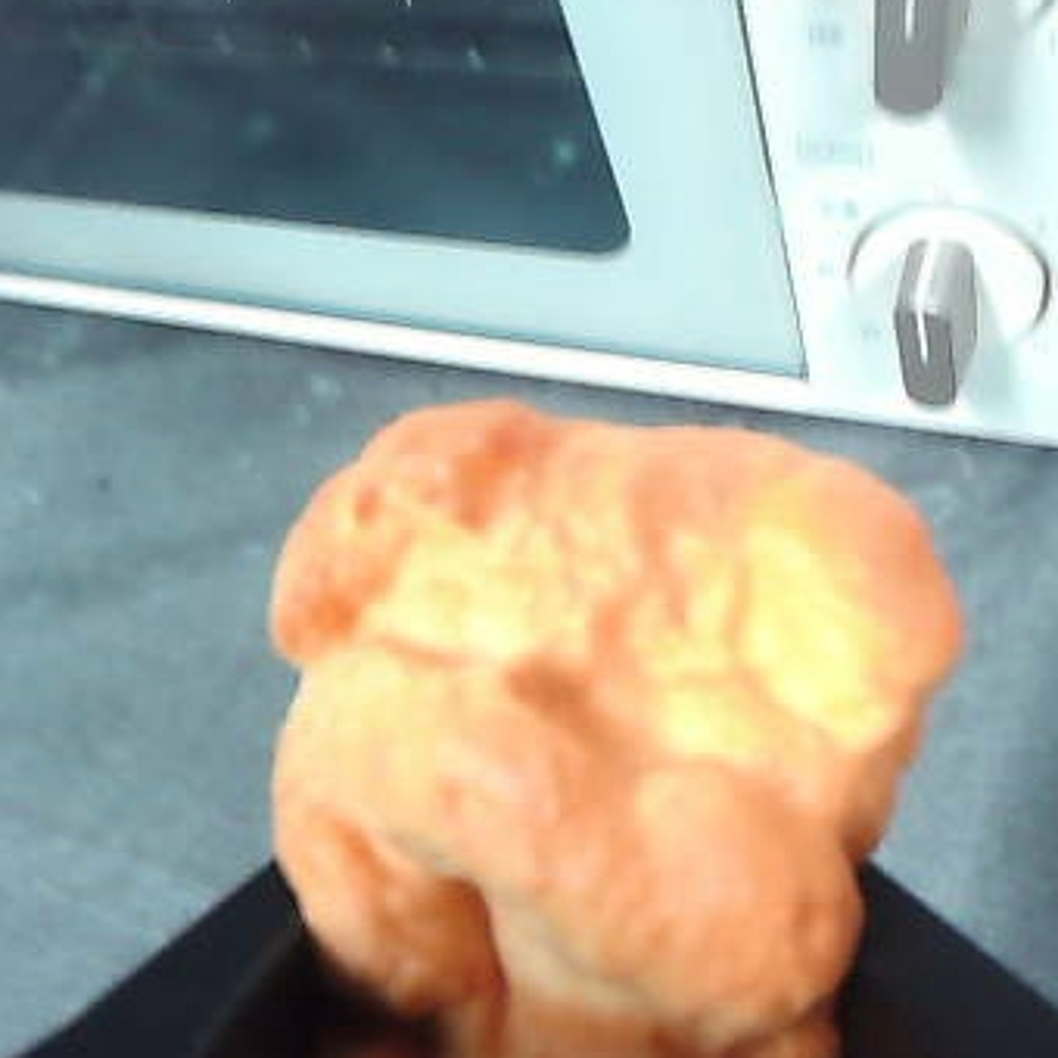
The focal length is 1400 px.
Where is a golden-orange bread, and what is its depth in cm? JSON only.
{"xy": [599, 720], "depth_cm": 9.0}
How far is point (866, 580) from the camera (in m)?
0.092
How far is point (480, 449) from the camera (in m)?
0.098
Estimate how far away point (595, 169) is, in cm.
27.4
